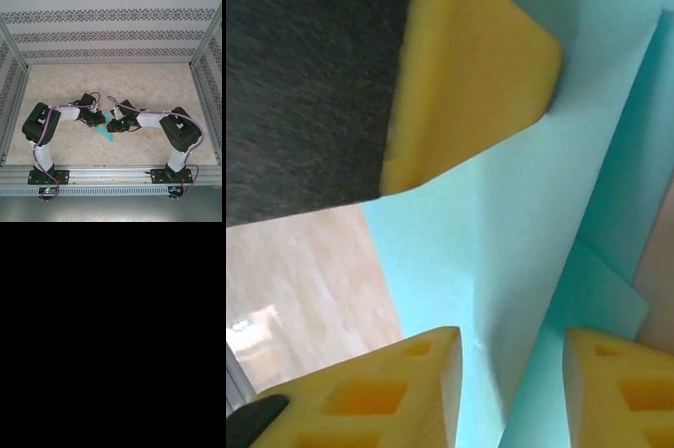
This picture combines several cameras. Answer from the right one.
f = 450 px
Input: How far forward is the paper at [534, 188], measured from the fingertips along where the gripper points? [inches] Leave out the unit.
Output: 0.7
